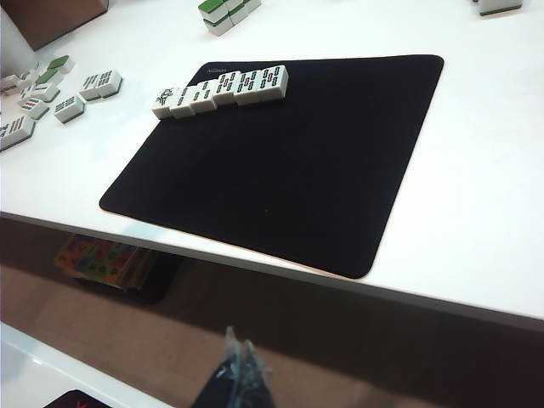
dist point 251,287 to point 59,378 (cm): 94.7
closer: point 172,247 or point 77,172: point 172,247
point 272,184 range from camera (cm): 40.9
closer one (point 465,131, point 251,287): point 465,131
